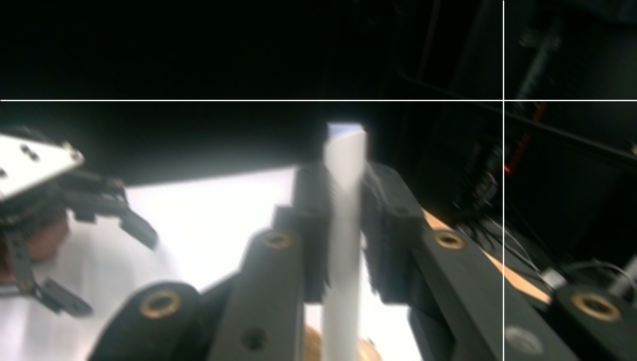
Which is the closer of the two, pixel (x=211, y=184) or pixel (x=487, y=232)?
pixel (x=211, y=184)
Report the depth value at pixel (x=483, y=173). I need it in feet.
6.0 feet
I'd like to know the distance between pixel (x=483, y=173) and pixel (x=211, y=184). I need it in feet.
5.6 feet
